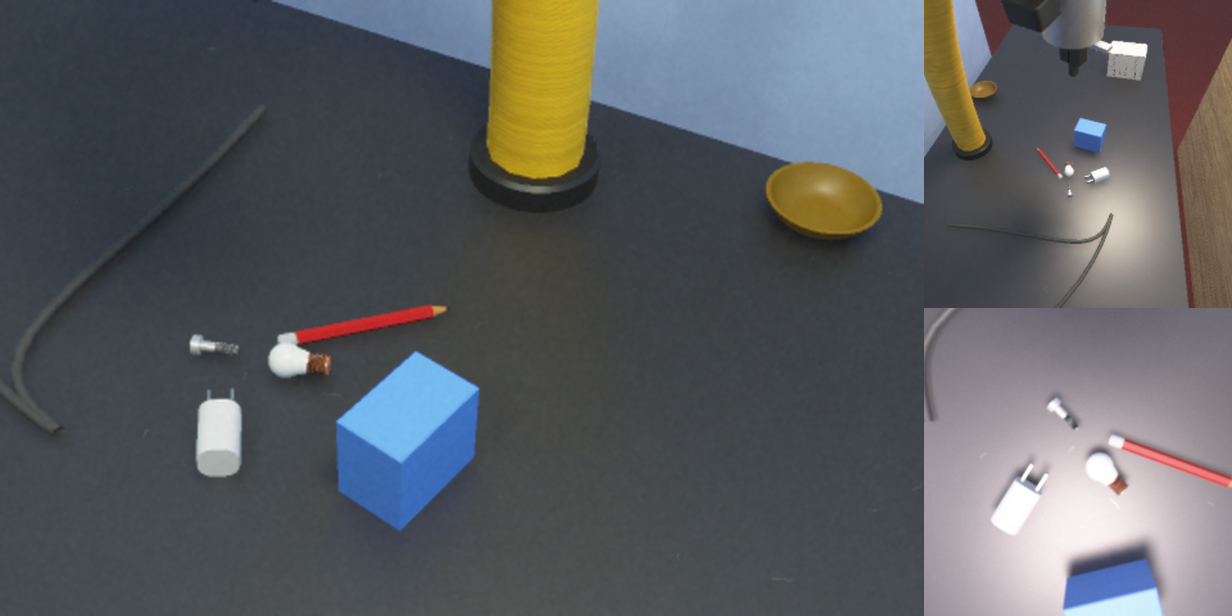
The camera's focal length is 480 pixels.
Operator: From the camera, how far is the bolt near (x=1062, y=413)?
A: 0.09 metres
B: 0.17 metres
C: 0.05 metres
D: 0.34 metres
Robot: D: 0.34 metres
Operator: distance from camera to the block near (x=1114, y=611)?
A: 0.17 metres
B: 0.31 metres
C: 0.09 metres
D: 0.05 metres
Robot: B: 0.31 metres
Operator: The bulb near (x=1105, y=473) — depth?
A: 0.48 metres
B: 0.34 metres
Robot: B: 0.34 metres
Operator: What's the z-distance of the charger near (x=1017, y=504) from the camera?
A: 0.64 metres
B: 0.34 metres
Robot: B: 0.34 metres
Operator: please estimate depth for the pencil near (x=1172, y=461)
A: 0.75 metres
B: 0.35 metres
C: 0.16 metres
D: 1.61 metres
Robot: B: 0.35 metres
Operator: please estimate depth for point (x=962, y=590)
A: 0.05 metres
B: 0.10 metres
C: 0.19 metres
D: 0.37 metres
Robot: D: 0.37 metres
